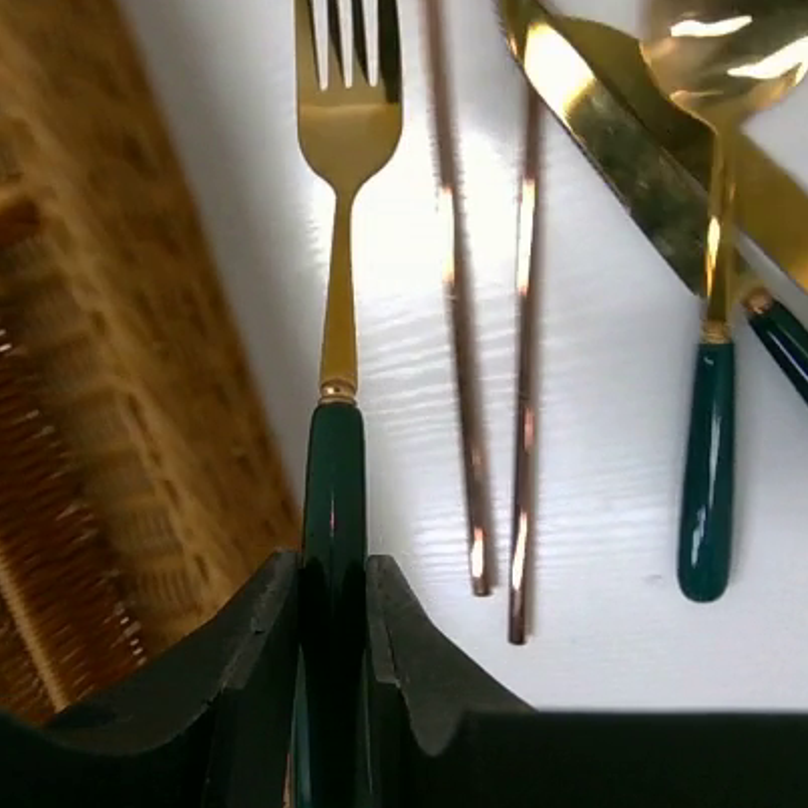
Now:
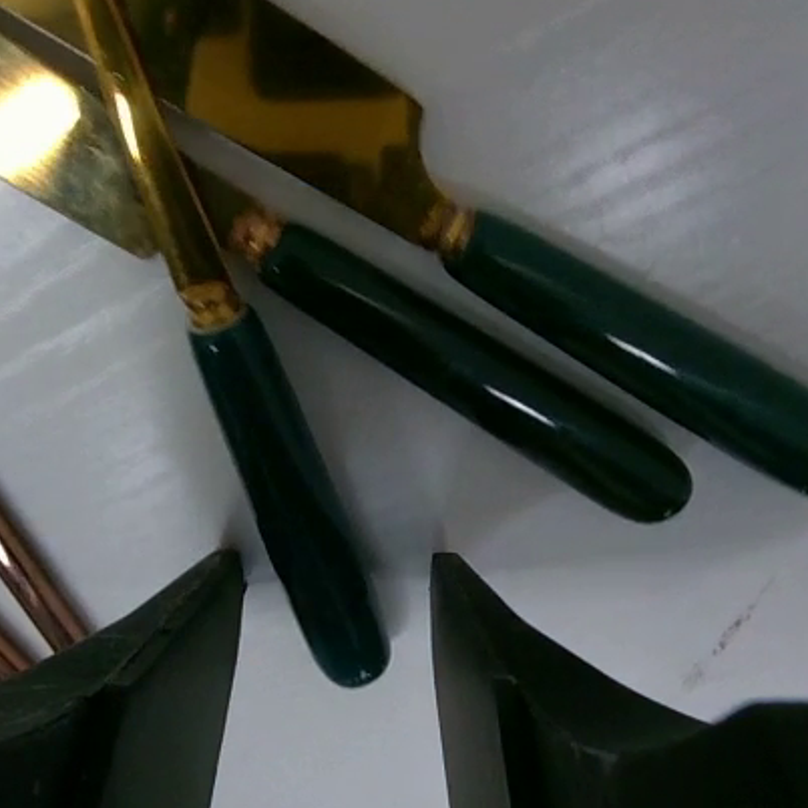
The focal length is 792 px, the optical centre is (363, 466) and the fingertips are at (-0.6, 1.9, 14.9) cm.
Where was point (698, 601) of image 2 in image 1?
out of view
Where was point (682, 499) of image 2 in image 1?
out of view
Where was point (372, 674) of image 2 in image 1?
[708, 597]
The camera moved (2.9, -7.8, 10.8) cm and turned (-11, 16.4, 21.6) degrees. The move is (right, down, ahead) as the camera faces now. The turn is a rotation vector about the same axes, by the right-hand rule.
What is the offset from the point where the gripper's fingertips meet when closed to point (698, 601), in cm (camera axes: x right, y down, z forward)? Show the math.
In image 1: out of view, so can't triangulate
Depth by eye ≈ 16.0 cm
Right of the camera = (x − centre x) × depth ÷ focal length = (698 − 363) × 16.0 ÷ 792 = 6.8 cm
Down from the camera = (y − centre y) × depth ÷ focal length = (601 − 466) × 16.0 ÷ 792 = 2.7 cm
Offset = (right, down, depth) − fingertips = (6.8, 2.7, 16.0) − (-0.6, 1.9, 14.9) = (7.4, 0.8, 1.1) cm
Between the fingers? no
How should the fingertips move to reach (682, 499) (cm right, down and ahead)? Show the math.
In image 1: out of view, so can't triangulate
Depth by eye ≈ 13.0 cm
Right of the camera = (x − centre x) × depth ÷ focal length = (682 − 363) × 13.0 ÷ 792 = 5.2 cm
Down from the camera = (y − centre y) × depth ÷ focal length = (499 − 466) × 13.0 ÷ 792 = 0.5 cm
Offset = (right, down, depth) − fingertips = (5.2, 0.5, 13.0) − (-0.6, 1.9, 14.9) = (5.8, -1.4, -1.9) cm
Between the fingers? no
